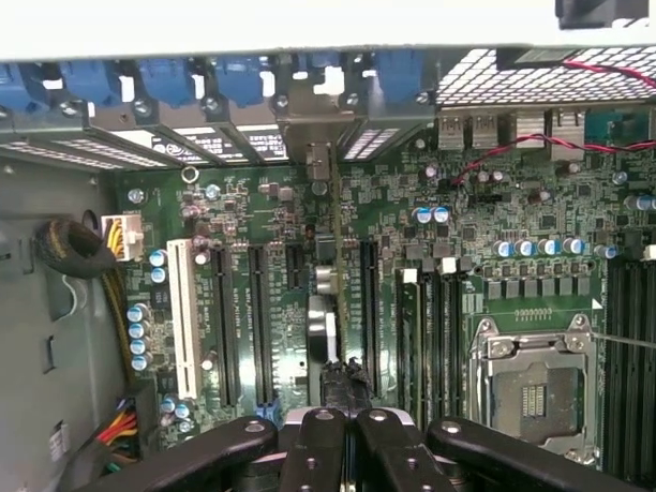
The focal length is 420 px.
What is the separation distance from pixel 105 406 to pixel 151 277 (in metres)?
0.071

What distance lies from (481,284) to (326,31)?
19.3 centimetres

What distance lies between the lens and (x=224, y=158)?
0.204 metres

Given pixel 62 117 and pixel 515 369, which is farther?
pixel 515 369

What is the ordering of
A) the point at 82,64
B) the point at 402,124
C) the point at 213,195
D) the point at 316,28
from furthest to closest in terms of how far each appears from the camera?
the point at 213,195
the point at 402,124
the point at 82,64
the point at 316,28

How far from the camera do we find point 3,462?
14.7 centimetres

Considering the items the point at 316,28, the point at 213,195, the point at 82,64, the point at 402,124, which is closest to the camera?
the point at 316,28

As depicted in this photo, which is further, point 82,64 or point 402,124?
point 402,124

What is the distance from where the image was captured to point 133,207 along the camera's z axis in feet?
0.749

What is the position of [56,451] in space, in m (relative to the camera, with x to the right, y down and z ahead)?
(-0.116, 0.088, 0.175)

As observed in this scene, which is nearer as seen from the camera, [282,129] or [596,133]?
[282,129]

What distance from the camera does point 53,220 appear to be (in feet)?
0.576

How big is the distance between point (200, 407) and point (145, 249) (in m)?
0.095

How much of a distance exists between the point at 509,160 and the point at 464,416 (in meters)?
0.149

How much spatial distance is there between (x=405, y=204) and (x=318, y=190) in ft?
0.160

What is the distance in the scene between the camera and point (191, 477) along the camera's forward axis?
3.00 inches

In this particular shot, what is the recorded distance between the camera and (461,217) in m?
0.238

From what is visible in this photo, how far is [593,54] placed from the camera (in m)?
0.129

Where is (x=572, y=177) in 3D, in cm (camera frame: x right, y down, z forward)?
(13.8, -3.9, 23.9)

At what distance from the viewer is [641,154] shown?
0.240 m

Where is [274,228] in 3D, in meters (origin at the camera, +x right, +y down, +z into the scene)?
(-0.029, -0.009, 0.233)

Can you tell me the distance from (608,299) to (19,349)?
0.966 feet

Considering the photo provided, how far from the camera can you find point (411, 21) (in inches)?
3.21
